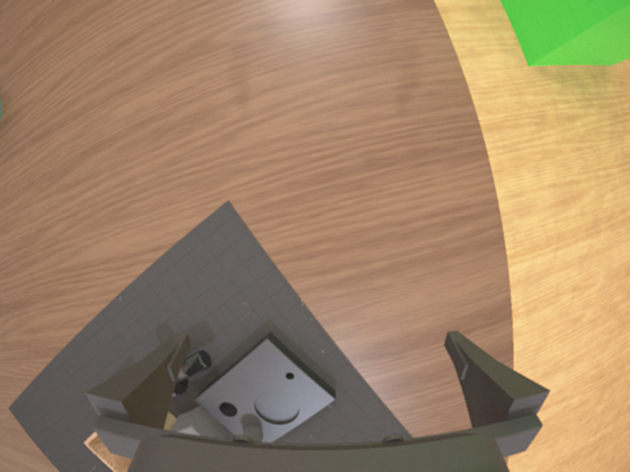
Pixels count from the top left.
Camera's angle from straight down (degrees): 7
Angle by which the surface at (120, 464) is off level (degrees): 90
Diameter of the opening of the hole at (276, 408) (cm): 3.8
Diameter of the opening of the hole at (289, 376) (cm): 0.7
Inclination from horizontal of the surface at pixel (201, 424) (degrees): 90
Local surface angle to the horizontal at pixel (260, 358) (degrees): 0
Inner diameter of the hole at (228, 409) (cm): 1.7
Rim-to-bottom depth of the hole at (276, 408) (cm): 0.3
